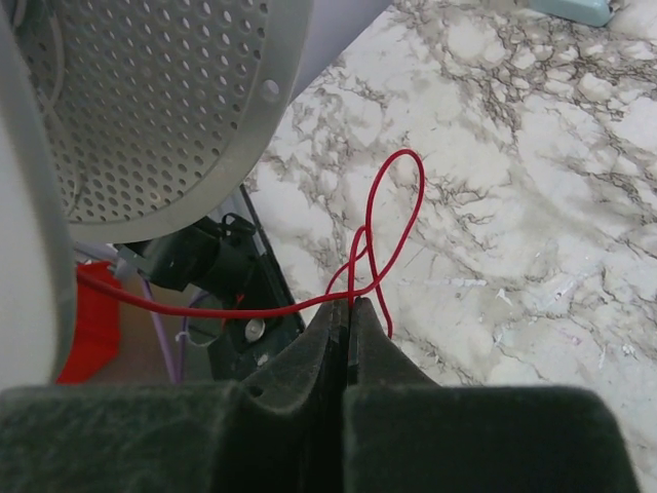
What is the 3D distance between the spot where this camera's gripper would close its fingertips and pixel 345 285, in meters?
0.323

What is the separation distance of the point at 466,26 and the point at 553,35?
123 mm

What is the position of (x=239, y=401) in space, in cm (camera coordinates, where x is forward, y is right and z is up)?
(3.6, -0.7, -1.2)

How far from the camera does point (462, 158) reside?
1.471 feet

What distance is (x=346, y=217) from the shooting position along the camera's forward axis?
51.6 cm

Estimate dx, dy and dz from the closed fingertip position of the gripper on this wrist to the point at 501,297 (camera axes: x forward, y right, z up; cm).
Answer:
(20.9, 13.6, -2.2)

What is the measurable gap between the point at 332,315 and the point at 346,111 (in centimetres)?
52.7

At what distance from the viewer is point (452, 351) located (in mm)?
364

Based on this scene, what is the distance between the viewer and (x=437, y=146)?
1.564 feet

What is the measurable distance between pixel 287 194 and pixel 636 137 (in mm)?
404

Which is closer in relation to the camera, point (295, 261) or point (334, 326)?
point (334, 326)

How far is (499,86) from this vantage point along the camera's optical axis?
1.511ft

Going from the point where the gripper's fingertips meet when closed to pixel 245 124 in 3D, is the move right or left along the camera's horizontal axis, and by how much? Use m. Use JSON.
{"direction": "left", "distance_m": 0.028}

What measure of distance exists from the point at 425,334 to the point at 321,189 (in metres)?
0.251

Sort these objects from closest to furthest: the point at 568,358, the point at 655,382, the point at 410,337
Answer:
1. the point at 655,382
2. the point at 568,358
3. the point at 410,337

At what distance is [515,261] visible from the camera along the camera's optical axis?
0.364m

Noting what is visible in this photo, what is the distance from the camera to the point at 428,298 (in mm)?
401

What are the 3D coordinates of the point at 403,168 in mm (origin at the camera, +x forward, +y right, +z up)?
(493, 85, 86)

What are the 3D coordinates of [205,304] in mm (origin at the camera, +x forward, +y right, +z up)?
(590, -157, -75)

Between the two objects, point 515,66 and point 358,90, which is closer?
point 515,66

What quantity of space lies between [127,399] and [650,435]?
32.9 cm

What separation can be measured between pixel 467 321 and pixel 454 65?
0.319 meters

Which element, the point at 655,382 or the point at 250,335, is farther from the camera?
the point at 250,335

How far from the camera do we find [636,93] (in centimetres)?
36.1

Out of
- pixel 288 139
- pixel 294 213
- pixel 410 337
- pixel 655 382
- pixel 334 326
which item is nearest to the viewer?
pixel 334 326

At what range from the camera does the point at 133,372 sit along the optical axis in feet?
2.085

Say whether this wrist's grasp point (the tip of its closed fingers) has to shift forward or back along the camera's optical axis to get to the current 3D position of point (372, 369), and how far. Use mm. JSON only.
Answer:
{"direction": "back", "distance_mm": 65}
